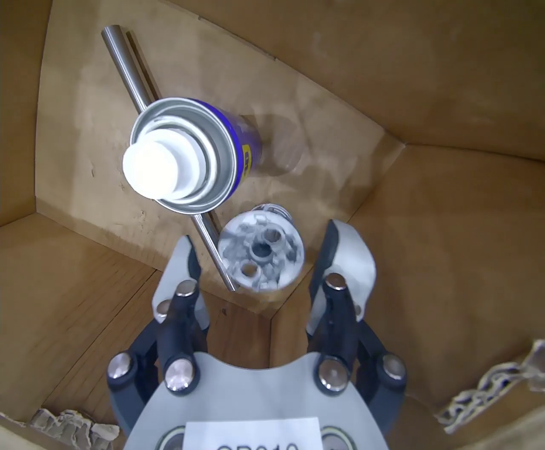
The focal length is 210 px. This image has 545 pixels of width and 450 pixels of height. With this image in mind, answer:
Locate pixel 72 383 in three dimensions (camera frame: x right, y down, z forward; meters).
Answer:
(-0.128, 0.103, 0.126)

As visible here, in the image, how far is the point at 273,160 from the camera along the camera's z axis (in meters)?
0.167

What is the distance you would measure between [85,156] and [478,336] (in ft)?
0.933

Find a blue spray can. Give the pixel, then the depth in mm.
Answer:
(189, 154), 67 mm

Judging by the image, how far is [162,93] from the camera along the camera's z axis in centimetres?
15.1

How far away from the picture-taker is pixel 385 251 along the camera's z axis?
130mm

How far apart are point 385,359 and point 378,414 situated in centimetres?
1.7

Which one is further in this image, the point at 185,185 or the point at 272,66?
the point at 272,66

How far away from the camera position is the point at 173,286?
9.0 cm

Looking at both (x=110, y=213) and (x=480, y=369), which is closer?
(x=480, y=369)

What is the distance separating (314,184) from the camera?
0.568ft

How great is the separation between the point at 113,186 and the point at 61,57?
4.27 inches

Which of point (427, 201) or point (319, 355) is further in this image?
point (427, 201)

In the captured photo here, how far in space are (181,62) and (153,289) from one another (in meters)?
0.205

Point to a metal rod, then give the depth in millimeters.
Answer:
[128,72], 134 millimeters

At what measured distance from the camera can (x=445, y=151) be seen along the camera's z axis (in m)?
0.116

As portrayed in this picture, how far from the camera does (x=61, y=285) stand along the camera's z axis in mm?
166

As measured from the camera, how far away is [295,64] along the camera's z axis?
0.129 meters

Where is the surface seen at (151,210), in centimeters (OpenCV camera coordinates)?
(-11.0, -1.5, 19.6)
